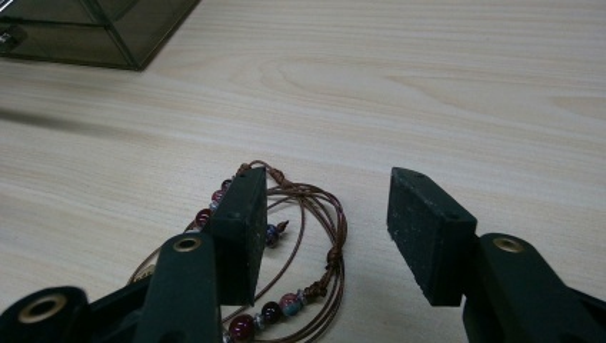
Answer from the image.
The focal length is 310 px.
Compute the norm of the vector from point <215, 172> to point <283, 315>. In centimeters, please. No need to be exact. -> 8
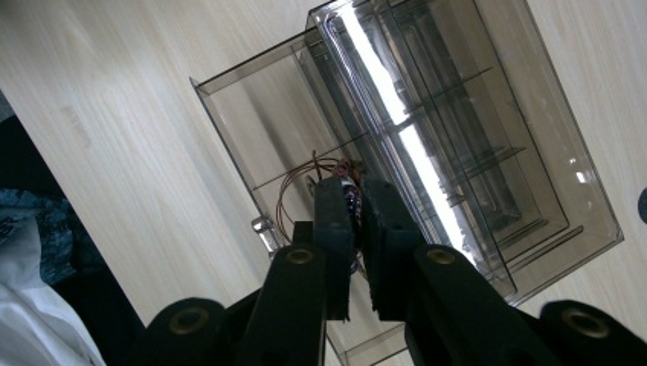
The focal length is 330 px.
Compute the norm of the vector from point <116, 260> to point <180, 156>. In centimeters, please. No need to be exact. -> 11
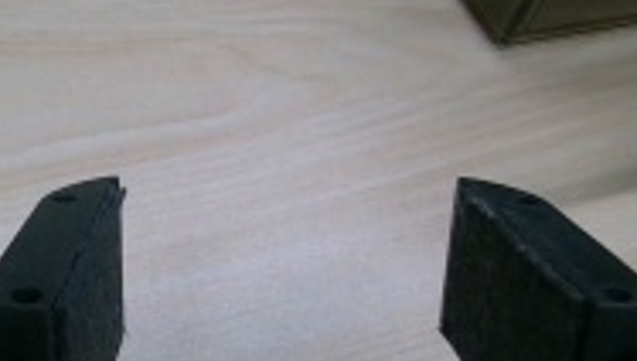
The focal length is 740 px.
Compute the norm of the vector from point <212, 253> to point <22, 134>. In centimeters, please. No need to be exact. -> 6
